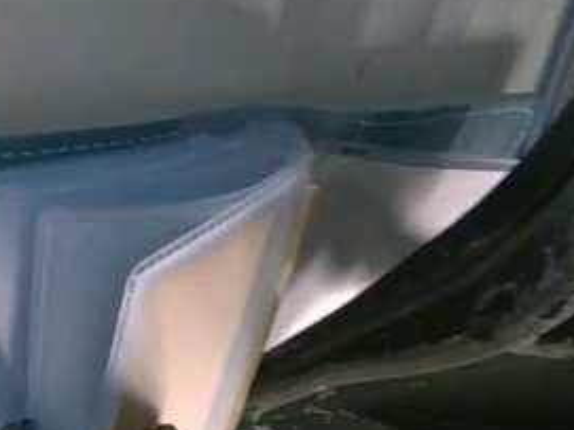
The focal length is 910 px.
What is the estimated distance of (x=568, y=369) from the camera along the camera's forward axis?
5.99 inches

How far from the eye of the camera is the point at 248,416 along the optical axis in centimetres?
18.6

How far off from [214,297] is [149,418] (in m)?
0.023

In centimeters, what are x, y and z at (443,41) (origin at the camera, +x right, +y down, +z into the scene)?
(2.9, -3.3, 19.4)

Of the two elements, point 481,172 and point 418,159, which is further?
point 481,172

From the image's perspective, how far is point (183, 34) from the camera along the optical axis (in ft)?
0.475

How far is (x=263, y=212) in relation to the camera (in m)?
0.152

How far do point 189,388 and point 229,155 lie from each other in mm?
40

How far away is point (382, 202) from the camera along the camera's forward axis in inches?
8.20

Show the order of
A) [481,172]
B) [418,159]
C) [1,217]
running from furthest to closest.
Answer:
[481,172], [418,159], [1,217]

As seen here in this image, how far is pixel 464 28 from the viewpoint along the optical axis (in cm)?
19.6

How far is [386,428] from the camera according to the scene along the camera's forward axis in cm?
17.3

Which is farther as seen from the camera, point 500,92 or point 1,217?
point 500,92

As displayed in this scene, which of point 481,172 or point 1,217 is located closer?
point 1,217

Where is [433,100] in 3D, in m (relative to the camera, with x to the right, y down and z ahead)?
(0.029, -0.023, 0.202)

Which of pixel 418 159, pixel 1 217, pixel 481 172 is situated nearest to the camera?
pixel 1 217

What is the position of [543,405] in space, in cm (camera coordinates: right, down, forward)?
(4.2, 3.2, 16.0)

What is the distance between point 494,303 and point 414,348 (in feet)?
0.055

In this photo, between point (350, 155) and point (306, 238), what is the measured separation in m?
0.019

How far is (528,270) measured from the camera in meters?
0.139

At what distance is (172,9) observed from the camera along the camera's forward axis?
0.462ft

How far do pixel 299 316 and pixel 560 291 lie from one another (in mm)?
89
